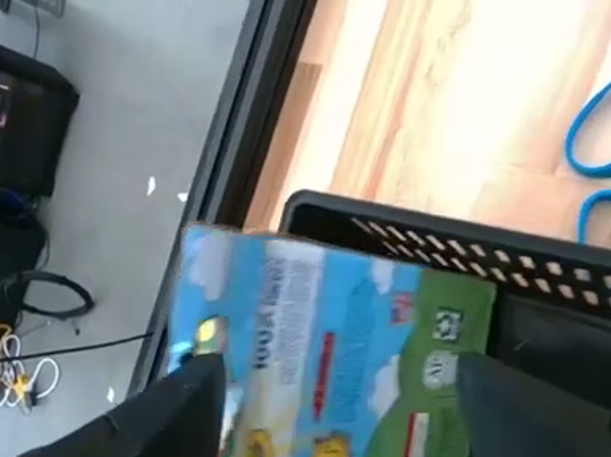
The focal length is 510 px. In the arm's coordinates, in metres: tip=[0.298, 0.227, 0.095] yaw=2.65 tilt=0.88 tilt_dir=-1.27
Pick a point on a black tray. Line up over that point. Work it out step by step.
Black tray: pixel (548, 271)
Going straight down, the gripper lands at: (499, 388)
Error right in the picture ≈ 0.028 m
Error up in the picture ≈ 0.030 m
Picture right, in the arm's axes = (cos(yaw), sin(yaw)) = (cos(2.65), sin(2.65)) = (-0.882, 0.472)
Picture up, in the arm's axes = (-sin(yaw), cos(yaw)) = (-0.472, -0.882)
Move = error right × picture right + error up × picture up = 0.028 × (-0.882, 0.472) + 0.030 × (-0.472, -0.882) = (-0.039, -0.013) m
New position = tip + move = (0.298, 0.227) + (-0.039, -0.013) = (0.259, 0.214) m
Length of the move = √((-0.039)² + (-0.013)²) = 0.041 m
Lined up before moving (within 0.02 m)? 0.041 ≥ 0.02, so no
